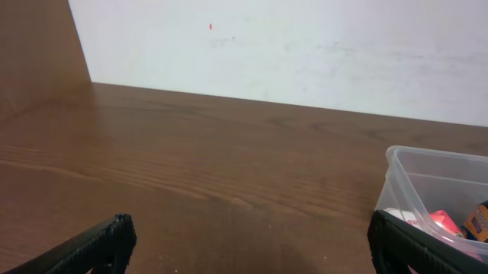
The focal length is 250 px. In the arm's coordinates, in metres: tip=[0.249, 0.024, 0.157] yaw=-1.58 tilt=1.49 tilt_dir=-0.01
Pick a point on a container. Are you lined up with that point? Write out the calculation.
Container: pixel (427, 171)
Spot straight below the gripper: below the image
Error right in the image: about 0.227 m
Error up in the image: about 0.171 m
Image right, in the arm's axes = (cos(yaw), sin(yaw)) = (cos(-1.58), sin(-1.58)) = (-0.009, -1.000)
Image up, in the arm's axes = (-sin(yaw), cos(yaw)) = (1.000, -0.009)
Move = error right * image right + error up * image up = 0.227 * (-0.009, -1.000) + 0.171 * (1.000, -0.009) = (0.169, -0.229) m
Goal = tip + move = (0.249, 0.024) + (0.169, -0.229) = (0.418, -0.205) m
Distance to move = sqrt(0.169^2 + (-0.229)^2) = 0.285 m
Lined up (within 0.02 m)? 0.285 >= 0.02, so no
